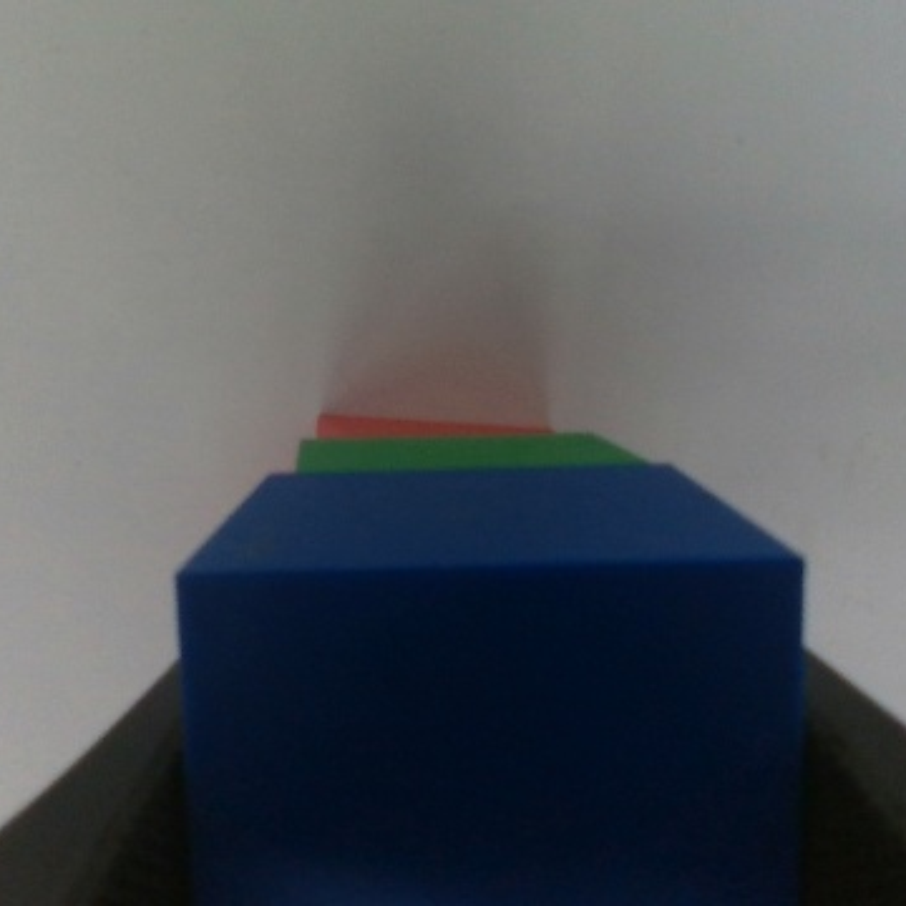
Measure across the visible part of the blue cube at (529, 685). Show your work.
Actual size: about 5.2 cm
Endpoints: (184, 685), (801, 685)
Apparent size = 801 - 184 = 617 px
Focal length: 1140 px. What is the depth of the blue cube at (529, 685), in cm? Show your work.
Depth = focal length * actual size / apparent size = 1140 * 5.2 / 617 = 9.6 cm
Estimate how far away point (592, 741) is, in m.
0.098
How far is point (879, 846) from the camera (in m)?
0.080
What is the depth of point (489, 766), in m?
0.098
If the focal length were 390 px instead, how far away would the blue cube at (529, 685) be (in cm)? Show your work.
Depth = focal length * actual size / apparent size = 390 * 5.2 / 617 = 3.3 cm
